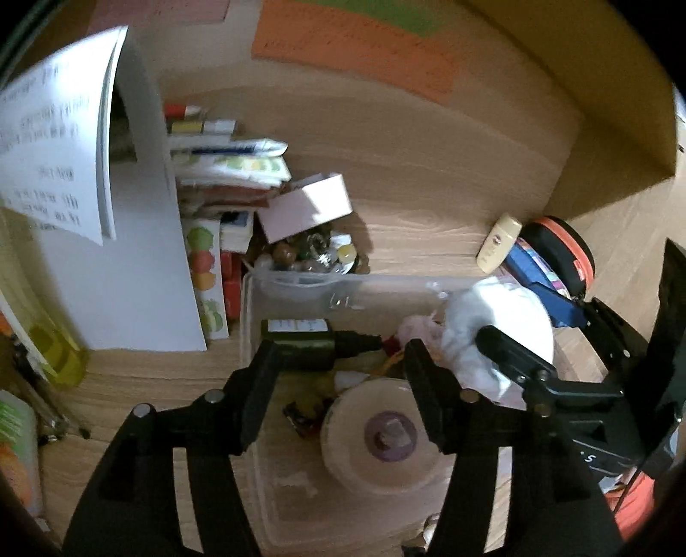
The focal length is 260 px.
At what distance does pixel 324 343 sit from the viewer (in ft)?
0.591

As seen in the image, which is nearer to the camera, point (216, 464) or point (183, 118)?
point (216, 464)

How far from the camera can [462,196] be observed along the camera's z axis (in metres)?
0.327

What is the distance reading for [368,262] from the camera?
333mm

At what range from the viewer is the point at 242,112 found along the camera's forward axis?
0.188 meters

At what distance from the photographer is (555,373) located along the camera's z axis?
0.097 meters

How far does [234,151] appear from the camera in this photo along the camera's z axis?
0.151 m

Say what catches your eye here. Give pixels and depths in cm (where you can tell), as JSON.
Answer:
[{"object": "dark green bottle", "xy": [309, 343], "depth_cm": 17.7}, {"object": "pink box", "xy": [309, 206], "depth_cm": 19.8}, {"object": "clear plastic bin", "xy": [257, 309]}, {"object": "white cloth", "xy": [519, 321], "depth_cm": 13.6}, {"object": "white booklet", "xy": [56, 129]}]

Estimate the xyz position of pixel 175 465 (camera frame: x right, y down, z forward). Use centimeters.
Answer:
(-11.2, 12.7, 11.5)

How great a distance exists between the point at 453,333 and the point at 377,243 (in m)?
0.207

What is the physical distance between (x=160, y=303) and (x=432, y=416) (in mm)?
173

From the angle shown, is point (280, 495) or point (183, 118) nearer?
point (280, 495)

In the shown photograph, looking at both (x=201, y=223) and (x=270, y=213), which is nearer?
(x=201, y=223)

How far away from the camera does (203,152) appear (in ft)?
0.456

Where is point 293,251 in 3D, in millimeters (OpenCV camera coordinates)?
(-39, -21, 208)

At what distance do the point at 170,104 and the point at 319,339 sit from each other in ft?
0.732

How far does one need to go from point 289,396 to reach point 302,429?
2.9 centimetres

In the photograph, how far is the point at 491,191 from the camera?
1.096ft
